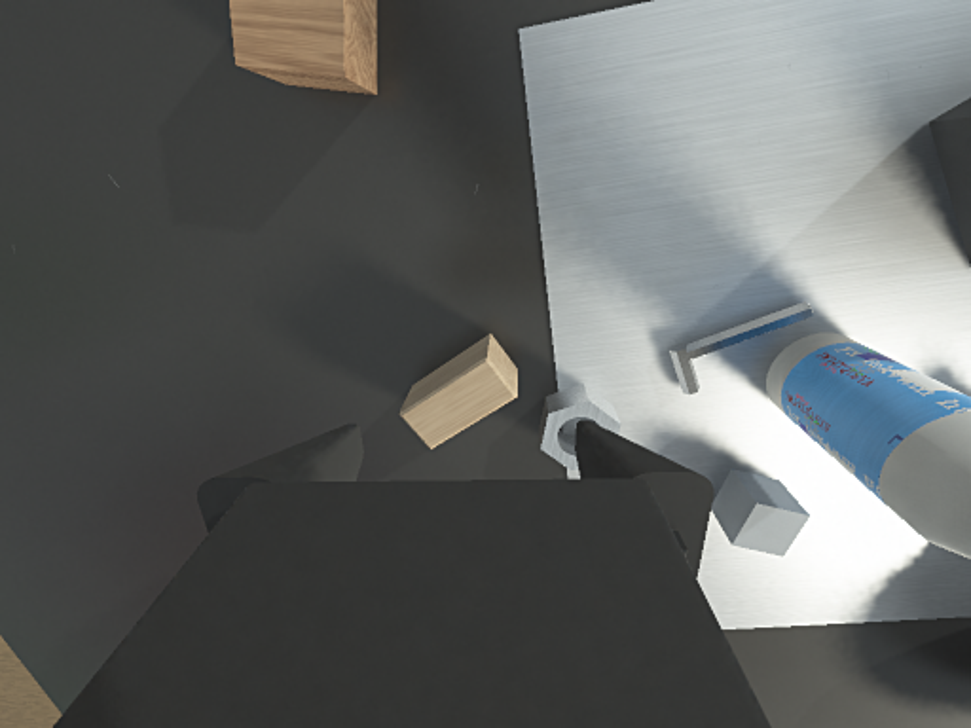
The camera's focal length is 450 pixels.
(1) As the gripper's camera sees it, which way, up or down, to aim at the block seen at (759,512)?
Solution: down
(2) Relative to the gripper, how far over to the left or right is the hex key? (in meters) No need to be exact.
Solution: right by 0.13
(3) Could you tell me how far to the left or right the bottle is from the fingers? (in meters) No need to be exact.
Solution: right by 0.15
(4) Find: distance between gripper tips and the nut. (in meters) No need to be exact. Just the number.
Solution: 0.10
